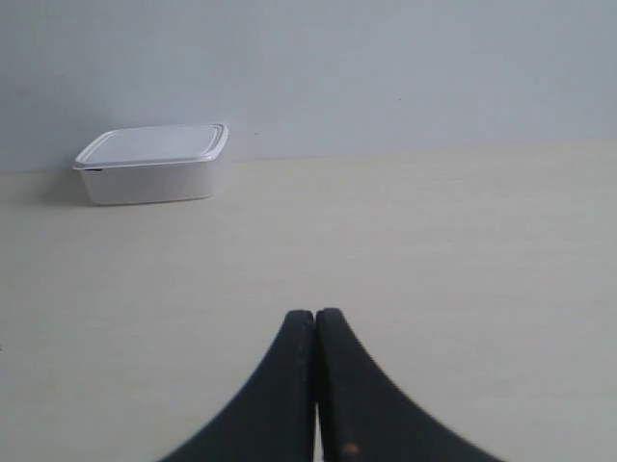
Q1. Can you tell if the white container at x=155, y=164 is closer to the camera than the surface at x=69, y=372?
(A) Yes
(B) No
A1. (B) No

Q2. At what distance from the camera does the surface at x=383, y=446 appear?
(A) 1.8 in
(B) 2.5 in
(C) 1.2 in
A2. (B) 2.5 in

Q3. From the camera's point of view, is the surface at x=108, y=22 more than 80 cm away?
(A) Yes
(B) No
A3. (B) No

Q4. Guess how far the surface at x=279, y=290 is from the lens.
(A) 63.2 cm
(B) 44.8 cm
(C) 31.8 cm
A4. (B) 44.8 cm

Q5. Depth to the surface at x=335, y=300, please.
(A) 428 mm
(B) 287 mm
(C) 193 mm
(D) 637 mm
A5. (A) 428 mm

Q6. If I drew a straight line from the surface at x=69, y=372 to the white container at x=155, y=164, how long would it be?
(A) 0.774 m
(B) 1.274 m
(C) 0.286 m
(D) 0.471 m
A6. (C) 0.286 m

